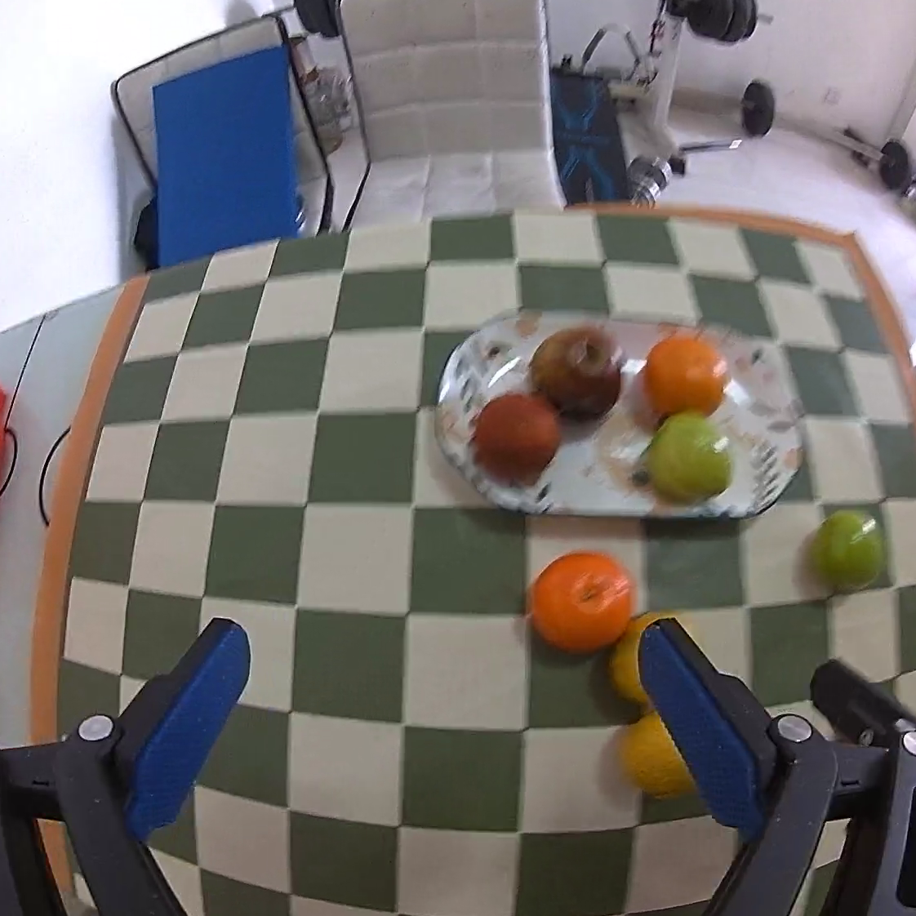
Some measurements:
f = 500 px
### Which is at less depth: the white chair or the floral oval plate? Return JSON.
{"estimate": "floral oval plate"}

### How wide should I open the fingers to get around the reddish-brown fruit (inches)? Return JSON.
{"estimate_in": 2.1}

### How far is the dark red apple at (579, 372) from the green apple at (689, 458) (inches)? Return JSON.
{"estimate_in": 3.5}

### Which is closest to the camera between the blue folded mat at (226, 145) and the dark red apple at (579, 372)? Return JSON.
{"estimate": "dark red apple"}

